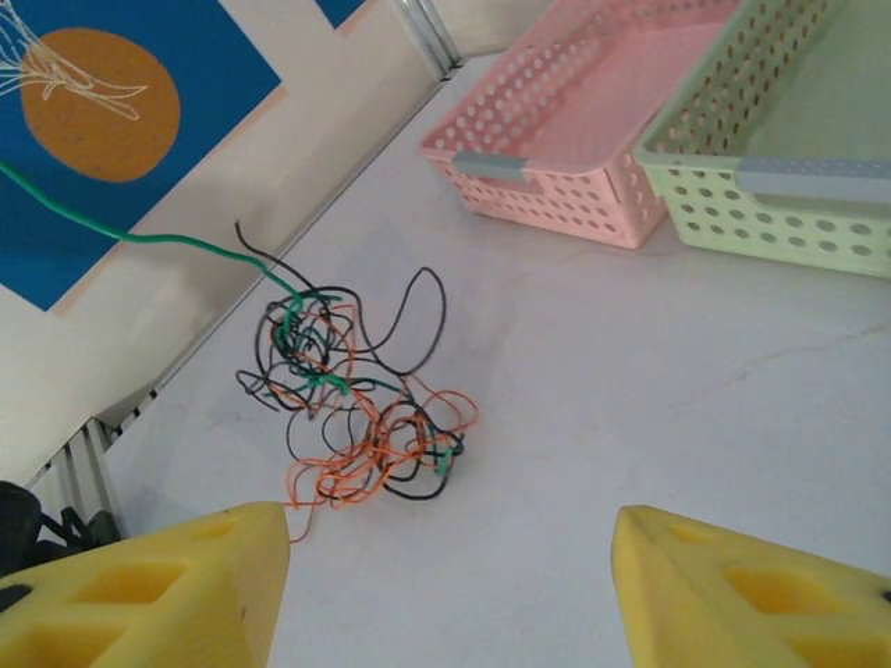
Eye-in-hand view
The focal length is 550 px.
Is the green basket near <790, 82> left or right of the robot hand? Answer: Easy: right.
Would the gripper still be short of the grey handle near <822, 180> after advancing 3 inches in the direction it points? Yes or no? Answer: Yes.
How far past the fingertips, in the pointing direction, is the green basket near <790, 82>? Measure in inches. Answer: Estimated 14.4 inches.
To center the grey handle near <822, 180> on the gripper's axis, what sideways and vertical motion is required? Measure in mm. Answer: It's 162 millimeters to the right and 26 millimeters up.
